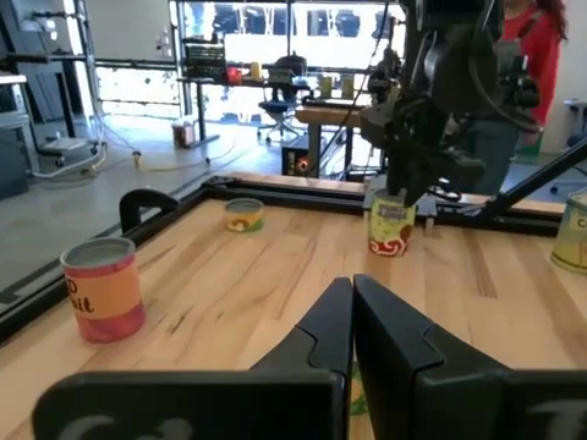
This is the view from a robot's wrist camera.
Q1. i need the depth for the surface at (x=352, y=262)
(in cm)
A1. Approx. 54.6 cm

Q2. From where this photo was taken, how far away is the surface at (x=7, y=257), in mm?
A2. Approx. 2226 mm

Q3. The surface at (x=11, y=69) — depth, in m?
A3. Approx. 3.399 m

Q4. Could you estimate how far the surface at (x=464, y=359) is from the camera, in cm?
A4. Approx. 6.0 cm

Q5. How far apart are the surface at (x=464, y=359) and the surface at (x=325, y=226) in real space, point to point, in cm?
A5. Approx. 59.6 cm

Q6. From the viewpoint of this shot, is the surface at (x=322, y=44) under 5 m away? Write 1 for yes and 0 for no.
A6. 1

